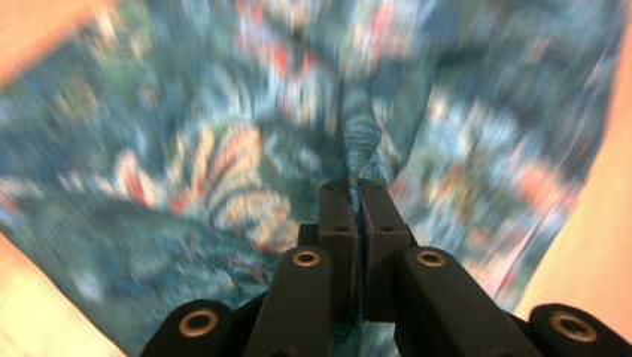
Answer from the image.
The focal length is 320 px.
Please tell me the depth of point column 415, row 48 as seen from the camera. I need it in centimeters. 17.1 centimetres, roughly.
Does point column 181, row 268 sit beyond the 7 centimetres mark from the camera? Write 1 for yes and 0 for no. 1
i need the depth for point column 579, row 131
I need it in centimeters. About 16.7 centimetres from the camera.
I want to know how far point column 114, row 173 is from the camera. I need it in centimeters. Around 13.2 centimetres.
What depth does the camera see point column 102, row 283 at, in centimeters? 10.5 centimetres.
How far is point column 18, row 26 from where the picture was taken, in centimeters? About 16.9 centimetres from the camera.
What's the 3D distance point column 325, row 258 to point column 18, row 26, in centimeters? About 21.1 centimetres.
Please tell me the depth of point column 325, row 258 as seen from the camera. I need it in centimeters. 7.0 centimetres from the camera.
